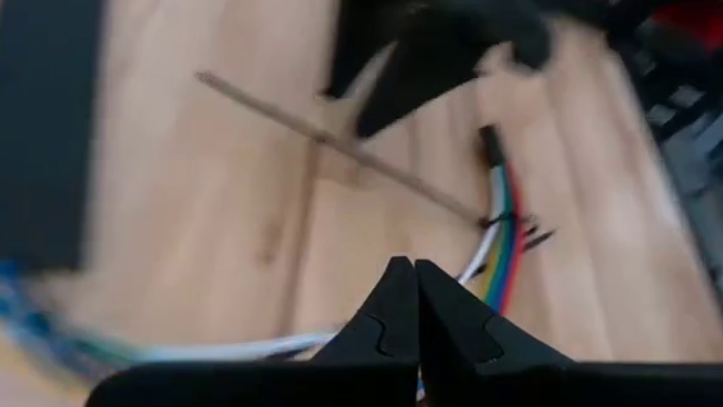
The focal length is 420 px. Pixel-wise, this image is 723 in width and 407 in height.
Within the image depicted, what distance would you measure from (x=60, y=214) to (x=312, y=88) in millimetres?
169

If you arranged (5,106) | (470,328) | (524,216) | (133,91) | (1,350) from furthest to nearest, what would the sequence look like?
1. (524,216)
2. (133,91)
3. (5,106)
4. (1,350)
5. (470,328)

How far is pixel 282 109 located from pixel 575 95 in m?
0.325

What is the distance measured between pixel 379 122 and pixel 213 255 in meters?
0.113

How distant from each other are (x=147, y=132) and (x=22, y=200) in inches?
2.62

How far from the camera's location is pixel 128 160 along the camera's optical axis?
0.221 metres

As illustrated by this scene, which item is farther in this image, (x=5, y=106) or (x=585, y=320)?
(x=585, y=320)

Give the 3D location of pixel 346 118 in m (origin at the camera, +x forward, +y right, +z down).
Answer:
(0.293, -0.011, -0.060)

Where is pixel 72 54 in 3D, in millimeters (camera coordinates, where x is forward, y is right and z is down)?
(237, -161, -83)

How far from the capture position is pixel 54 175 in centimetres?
20.0

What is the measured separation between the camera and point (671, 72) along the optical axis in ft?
1.885

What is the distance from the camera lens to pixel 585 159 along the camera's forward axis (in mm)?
380

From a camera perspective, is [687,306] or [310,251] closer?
[310,251]

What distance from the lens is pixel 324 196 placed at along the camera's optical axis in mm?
255

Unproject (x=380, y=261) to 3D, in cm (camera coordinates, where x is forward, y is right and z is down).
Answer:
(24.6, 1.2, 3.5)

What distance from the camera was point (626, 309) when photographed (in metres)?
0.301

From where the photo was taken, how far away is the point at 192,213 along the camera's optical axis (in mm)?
220

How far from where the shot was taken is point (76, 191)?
0.656 ft

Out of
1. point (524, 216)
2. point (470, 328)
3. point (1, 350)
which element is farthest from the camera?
point (524, 216)

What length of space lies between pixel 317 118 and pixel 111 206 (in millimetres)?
134

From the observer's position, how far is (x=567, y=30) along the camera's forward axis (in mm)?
507

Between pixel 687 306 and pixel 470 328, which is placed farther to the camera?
pixel 687 306

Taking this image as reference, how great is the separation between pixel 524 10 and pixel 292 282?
167 millimetres
